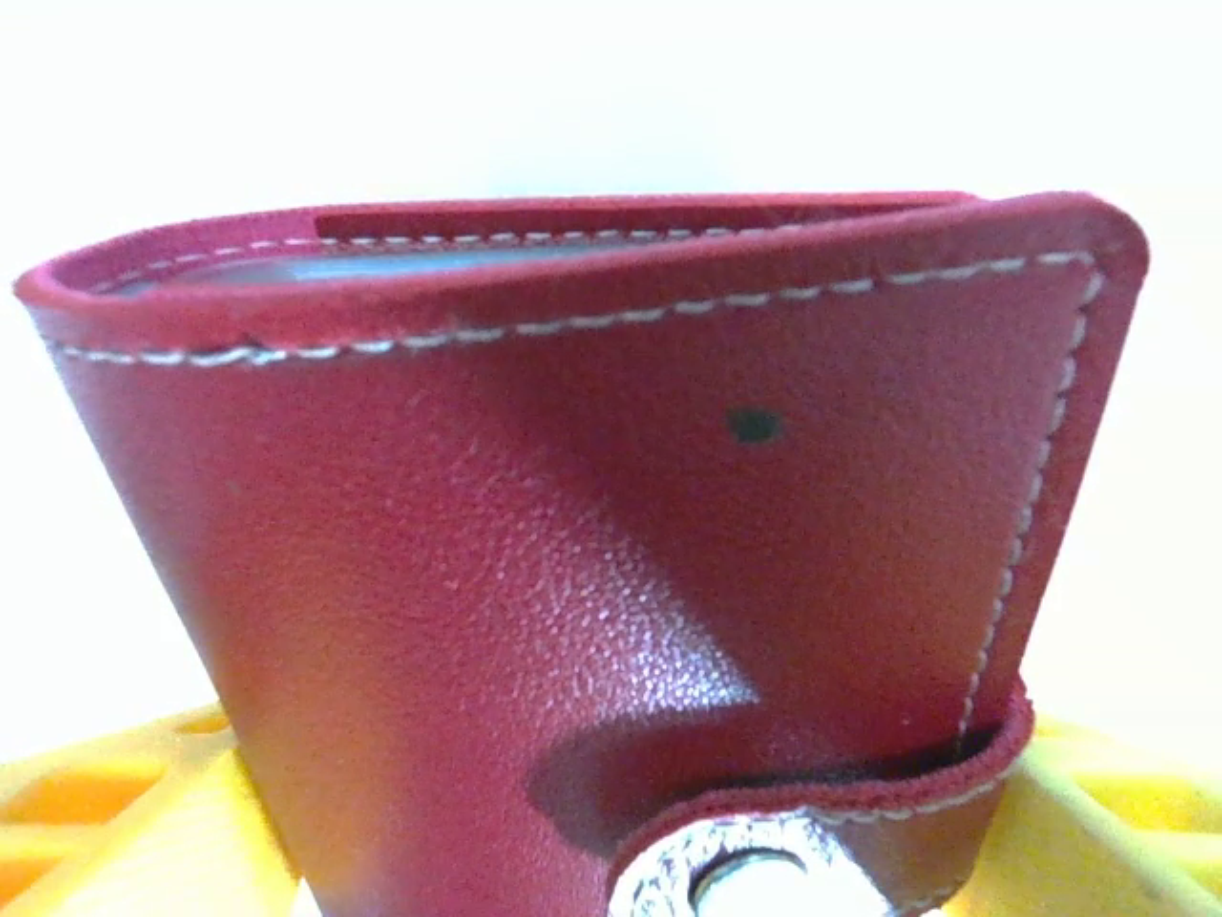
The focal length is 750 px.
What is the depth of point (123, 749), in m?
0.073
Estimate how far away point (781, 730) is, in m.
0.066
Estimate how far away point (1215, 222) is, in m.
0.083
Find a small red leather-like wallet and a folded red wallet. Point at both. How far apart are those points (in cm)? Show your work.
Small red leather-like wallet: pixel (573, 535), depth ≈ 5.6 cm
Folded red wallet: pixel (613, 535), depth ≈ 5.6 cm
Difference in the image plane ≈ 0.3 cm
Depth difference = 5.6 - 5.6 = 0.0 cm
Distance = sqrt(difference in the image plane^2 + depth difference^2) = sqrt(0.3^2 + 0.0^2) = 0.3 cm
